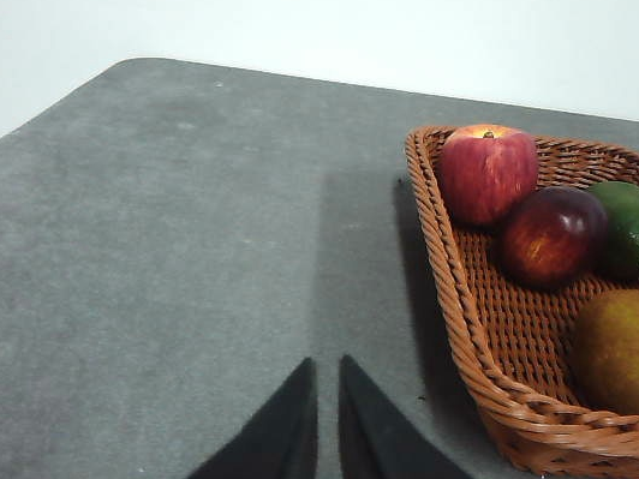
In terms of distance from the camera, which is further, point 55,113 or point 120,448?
point 55,113

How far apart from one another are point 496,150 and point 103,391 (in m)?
0.277

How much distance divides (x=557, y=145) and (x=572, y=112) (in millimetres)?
337

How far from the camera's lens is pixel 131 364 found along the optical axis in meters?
0.272

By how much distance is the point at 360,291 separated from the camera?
34.2 cm

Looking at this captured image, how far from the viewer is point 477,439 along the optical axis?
25.5cm

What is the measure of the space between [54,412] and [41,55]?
23.83 inches

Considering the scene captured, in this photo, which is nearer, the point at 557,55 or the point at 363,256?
the point at 363,256

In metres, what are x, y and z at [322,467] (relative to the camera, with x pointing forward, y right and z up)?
(0.234, 0.001, -0.098)

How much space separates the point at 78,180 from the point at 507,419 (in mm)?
353

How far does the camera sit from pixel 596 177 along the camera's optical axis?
0.440 meters

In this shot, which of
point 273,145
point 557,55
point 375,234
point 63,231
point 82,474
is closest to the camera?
point 82,474

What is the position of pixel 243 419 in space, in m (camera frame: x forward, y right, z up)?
(0.251, -0.035, -0.083)

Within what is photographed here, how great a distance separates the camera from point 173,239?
36.8cm

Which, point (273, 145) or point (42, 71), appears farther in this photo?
point (42, 71)

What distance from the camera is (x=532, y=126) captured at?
655 mm

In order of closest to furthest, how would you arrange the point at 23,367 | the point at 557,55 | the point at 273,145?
the point at 23,367
the point at 273,145
the point at 557,55

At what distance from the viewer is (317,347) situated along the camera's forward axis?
29.6 cm

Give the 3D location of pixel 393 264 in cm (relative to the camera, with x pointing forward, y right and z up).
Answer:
(37.1, 5.0, -1.7)

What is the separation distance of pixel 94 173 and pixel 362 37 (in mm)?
392

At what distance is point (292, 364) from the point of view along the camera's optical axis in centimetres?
28.4

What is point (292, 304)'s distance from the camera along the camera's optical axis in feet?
1.065

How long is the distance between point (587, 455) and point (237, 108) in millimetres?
479
